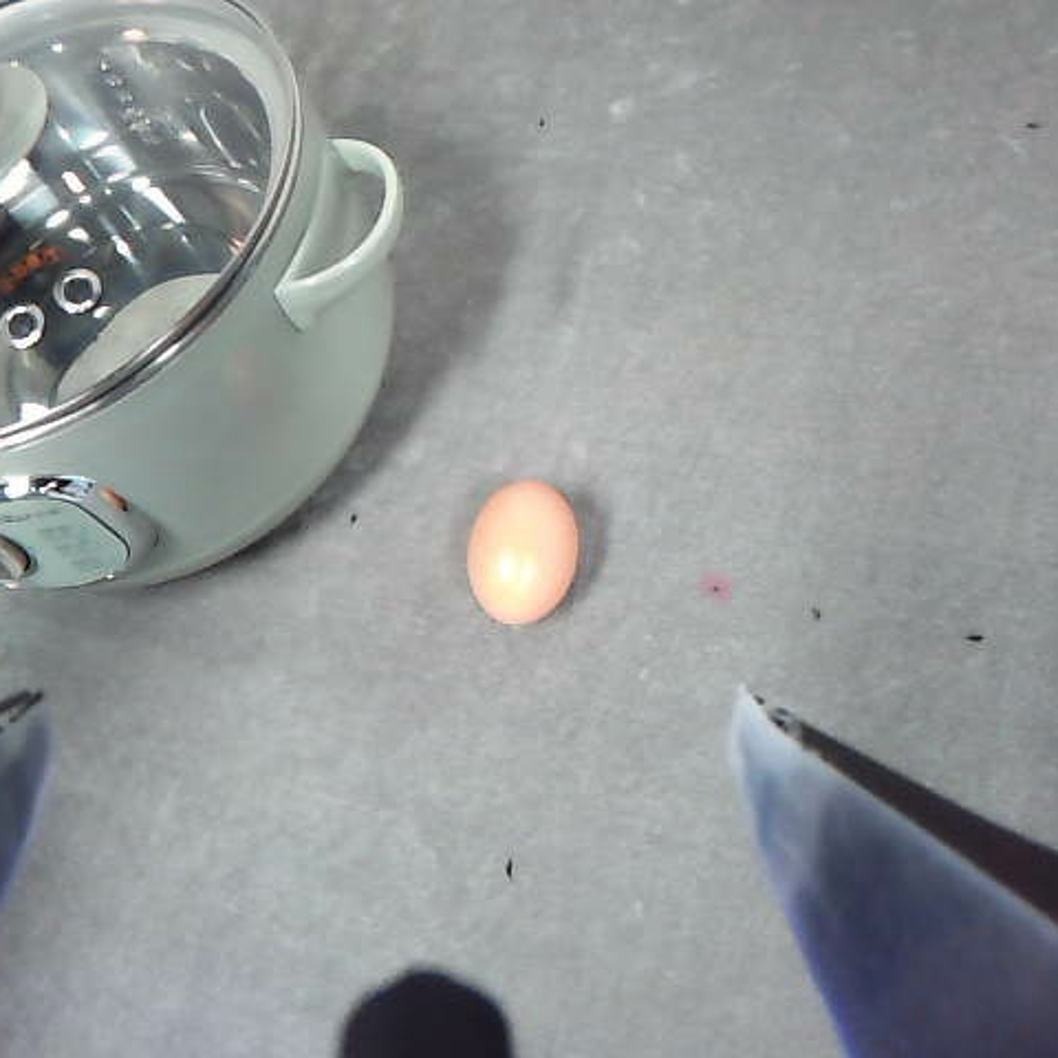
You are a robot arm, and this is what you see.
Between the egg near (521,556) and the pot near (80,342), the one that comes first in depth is the egg.
